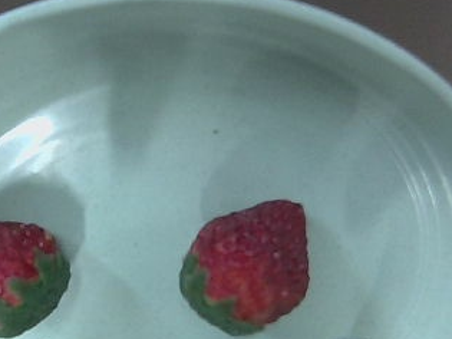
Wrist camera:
- Give your best guess for how wide the red strawberry @ 243,279 is. Answer in cm. Round it.
- 4 cm.
- The red strawberry @ 243,279 — depth?
A) 18 cm
B) 10 cm
C) 31 cm
- A
- Where along the depth axis is the pale mint plate @ 122,115, counting from the camera?
A) 17 cm
B) 12 cm
C) 8 cm
D) 24 cm
- A
